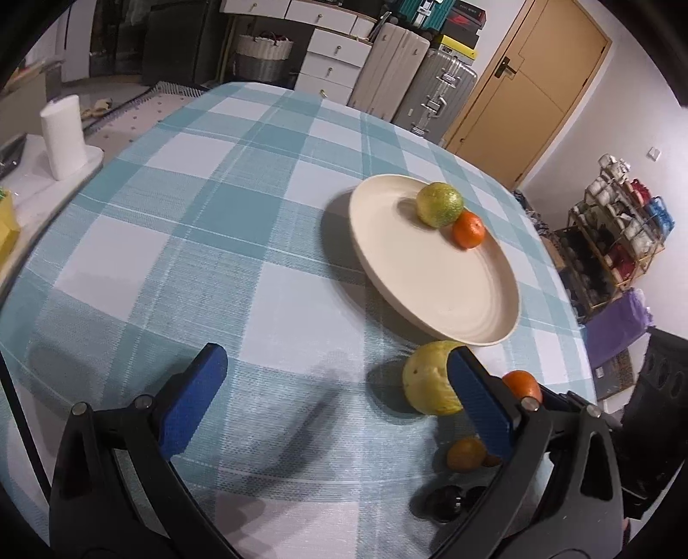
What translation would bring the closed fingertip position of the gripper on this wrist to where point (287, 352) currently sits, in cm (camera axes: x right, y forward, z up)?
(-2.9, 1.8, -1.4)

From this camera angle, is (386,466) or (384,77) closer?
(386,466)

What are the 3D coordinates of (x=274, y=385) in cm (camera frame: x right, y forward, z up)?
(-3.5, 13.4, -6.4)

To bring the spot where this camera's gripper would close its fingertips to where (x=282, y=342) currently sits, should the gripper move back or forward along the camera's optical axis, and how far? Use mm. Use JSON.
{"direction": "forward", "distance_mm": 20}

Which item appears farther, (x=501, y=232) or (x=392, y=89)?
(x=392, y=89)

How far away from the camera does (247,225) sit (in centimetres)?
19.4

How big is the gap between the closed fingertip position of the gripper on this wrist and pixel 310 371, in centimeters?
3.3

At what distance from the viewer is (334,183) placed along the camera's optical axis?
266 mm

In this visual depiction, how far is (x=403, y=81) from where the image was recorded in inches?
48.59

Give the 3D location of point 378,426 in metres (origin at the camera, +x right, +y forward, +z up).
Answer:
(0.025, 0.137, -0.095)

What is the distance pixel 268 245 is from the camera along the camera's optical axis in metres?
0.190

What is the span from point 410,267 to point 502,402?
0.162 meters

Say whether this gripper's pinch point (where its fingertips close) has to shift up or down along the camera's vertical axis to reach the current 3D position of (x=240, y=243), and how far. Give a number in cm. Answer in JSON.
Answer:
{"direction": "up", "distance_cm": 5.4}

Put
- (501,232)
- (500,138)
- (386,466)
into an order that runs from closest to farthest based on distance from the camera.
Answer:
1. (386,466)
2. (501,232)
3. (500,138)

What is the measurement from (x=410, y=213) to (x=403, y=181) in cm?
3.6

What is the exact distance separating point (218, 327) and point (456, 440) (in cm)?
17.7

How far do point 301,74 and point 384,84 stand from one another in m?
0.501

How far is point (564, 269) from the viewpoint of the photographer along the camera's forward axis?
1234 millimetres

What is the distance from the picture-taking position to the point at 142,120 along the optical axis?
93.2 centimetres

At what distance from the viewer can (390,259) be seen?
0.723 feet

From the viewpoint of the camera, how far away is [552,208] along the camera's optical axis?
1.696m

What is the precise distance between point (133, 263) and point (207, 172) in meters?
0.114

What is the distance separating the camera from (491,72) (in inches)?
53.62

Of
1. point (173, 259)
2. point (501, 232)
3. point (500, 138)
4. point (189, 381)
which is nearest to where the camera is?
point (189, 381)

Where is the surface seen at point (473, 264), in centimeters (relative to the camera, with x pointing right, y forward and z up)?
(14.9, 26.4, 0.5)

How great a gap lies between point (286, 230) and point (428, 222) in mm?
146

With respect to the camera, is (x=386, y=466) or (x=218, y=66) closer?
(x=386, y=466)
